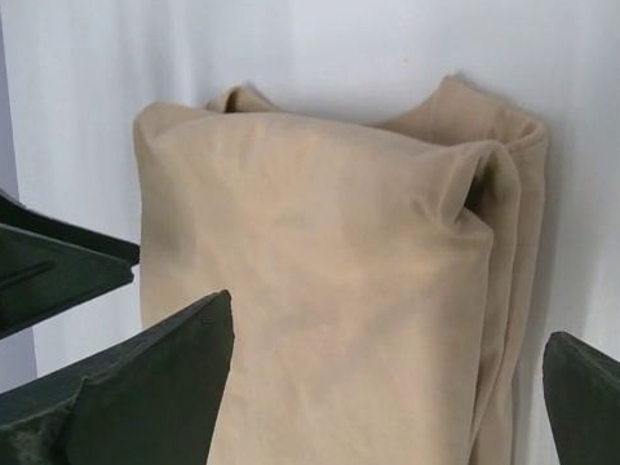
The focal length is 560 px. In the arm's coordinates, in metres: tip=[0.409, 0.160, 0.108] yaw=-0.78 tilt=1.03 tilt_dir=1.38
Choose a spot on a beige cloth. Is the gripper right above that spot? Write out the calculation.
Beige cloth: pixel (359, 229)
Spot straight below the gripper: (544, 307)
Gap right in the picture ≈ -0.062 m
Gap up in the picture ≈ 0.030 m
Picture right, in the arm's axes = (cos(yaw), sin(yaw)) = (cos(-0.78), sin(-0.78)) = (0.711, -0.703)
Picture up, in the arm's axes = (-sin(yaw), cos(yaw)) = (0.703, 0.711)
Move = gap right * picture right + gap up * picture up = -0.062 * (0.711, -0.703) + 0.030 * (0.703, 0.711) = (-0.023, 0.065) m
New position = tip + move = (0.409, 0.160) + (-0.023, 0.065) = (0.386, 0.225) m
Length of the move = sqrt((-0.023)^2 + 0.065^2) = 0.069 m
Lined up (within 0.02 m)? 0.069 >= 0.02, so no
